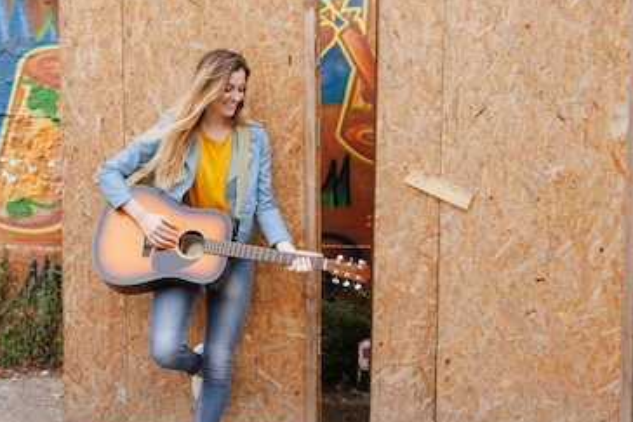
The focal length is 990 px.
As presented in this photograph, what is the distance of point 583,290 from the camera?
4.47m

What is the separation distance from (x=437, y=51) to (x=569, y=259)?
3.64ft

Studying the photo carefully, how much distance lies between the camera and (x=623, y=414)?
4.51 metres

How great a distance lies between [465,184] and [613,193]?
2.17ft

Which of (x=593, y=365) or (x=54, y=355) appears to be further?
(x=54, y=355)

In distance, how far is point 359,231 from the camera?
6.28 m

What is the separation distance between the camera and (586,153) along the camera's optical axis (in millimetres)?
4412

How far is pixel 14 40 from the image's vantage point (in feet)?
21.1

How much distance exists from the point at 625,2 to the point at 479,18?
0.64 meters

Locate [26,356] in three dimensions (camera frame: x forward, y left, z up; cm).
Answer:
(630, 182, -92)

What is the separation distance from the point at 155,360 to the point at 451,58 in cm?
185

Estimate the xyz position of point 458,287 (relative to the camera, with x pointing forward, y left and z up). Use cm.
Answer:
(449, -64, -35)

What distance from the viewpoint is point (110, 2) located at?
14.7 feet

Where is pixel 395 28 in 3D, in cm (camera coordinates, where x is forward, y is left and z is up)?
(440, -35, 81)

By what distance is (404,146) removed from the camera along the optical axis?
445cm

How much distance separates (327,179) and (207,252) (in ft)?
7.13

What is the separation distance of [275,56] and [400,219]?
3.07ft

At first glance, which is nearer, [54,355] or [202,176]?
[202,176]

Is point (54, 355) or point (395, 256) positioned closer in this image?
point (395, 256)

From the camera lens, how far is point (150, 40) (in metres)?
4.50

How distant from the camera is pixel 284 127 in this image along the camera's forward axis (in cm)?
455
